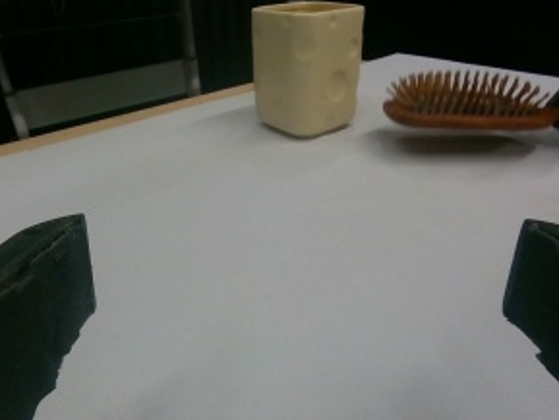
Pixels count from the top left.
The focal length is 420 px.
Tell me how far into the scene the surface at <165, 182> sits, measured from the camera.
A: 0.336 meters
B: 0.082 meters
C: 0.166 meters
A
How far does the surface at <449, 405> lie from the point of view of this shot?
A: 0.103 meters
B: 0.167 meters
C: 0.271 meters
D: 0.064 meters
B
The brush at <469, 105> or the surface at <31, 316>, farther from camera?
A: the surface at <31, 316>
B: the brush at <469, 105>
B
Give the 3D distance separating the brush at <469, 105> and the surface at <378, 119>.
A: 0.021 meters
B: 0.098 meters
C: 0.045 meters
B
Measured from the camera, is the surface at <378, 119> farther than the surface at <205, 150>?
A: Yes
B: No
A
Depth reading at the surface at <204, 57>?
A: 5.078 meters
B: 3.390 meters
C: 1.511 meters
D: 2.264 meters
D
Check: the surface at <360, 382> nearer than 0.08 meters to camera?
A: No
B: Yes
A
